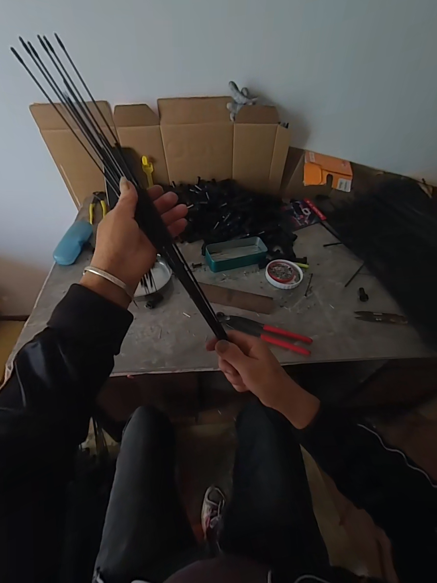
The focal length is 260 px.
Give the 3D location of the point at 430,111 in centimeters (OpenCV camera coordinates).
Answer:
(70.5, -59.7, 87.8)

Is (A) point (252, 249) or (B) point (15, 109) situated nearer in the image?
(A) point (252, 249)

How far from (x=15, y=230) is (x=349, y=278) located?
1333mm

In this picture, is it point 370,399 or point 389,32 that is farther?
point 370,399

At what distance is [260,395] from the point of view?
1.108 feet

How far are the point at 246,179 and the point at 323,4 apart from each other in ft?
2.797

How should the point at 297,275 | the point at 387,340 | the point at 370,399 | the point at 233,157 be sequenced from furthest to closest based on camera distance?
the point at 370,399 → the point at 233,157 → the point at 297,275 → the point at 387,340

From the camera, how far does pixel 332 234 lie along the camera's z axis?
32.65 inches

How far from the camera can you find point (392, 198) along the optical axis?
2.725ft

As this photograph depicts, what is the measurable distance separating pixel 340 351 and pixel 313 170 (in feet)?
1.871

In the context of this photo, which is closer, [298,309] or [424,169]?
[298,309]

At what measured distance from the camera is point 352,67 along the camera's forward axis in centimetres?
106.0

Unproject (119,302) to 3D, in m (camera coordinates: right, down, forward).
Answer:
(-0.111, 0.013, 0.294)

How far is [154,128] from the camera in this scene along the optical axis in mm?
742

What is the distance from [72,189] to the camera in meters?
0.867

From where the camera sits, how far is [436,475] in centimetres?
124.4

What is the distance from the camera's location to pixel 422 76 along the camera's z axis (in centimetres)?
85.9

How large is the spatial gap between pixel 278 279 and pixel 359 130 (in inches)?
36.44

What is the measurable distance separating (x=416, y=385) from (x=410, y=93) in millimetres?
1132

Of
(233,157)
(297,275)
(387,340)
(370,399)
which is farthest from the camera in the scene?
(370,399)

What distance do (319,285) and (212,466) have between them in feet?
3.062

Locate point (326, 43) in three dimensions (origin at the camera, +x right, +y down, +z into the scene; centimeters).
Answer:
(44.8, -102.6, 109.4)

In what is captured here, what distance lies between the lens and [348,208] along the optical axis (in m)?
0.891
